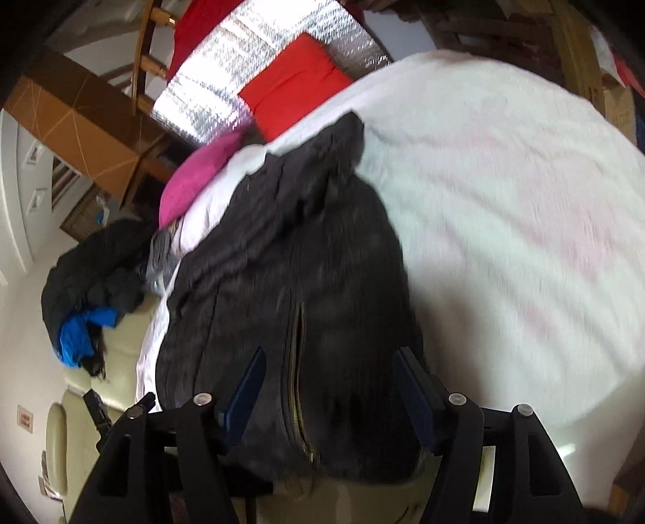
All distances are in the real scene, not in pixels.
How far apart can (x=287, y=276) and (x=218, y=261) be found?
16.0cm

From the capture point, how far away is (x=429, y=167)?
0.206 meters

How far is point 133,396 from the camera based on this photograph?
641 millimetres

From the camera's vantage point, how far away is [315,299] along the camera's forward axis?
0.661 feet

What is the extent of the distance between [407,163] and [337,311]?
173 mm

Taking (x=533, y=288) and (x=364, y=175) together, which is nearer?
(x=533, y=288)

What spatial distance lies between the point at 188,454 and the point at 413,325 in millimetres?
144

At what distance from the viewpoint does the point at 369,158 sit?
0.956 ft

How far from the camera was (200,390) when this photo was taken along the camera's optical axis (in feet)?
0.821

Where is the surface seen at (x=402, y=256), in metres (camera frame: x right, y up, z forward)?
(0.058, 0.021, 0.186)

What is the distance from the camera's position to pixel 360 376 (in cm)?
15.0

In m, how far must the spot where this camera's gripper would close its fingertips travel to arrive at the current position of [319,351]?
0.046

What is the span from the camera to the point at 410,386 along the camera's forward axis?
8.9 cm

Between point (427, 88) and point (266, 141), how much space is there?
2.294ft

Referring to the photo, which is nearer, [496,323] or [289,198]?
[496,323]

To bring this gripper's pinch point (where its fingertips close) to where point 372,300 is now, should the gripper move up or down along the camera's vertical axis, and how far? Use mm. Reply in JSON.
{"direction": "up", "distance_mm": 25}

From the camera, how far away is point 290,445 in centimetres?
17.4

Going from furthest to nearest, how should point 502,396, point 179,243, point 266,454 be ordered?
1. point 179,243
2. point 266,454
3. point 502,396

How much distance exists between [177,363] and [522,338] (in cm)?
44.9

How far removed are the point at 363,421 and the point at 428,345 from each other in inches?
2.63

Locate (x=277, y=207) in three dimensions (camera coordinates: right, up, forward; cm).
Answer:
(-6.0, 9.2, 28.4)

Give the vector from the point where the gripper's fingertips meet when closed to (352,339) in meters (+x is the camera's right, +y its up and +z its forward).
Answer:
(0.015, 0.000, 0.033)

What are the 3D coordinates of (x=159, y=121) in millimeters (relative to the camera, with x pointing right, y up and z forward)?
(-870, 841, 848)

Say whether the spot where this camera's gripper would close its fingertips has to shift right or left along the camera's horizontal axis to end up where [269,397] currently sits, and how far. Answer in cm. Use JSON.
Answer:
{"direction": "left", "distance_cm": 4.9}

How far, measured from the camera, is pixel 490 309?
13.5 centimetres

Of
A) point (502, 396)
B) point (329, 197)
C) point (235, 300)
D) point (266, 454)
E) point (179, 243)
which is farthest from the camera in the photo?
point (179, 243)

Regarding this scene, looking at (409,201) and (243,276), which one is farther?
(243,276)
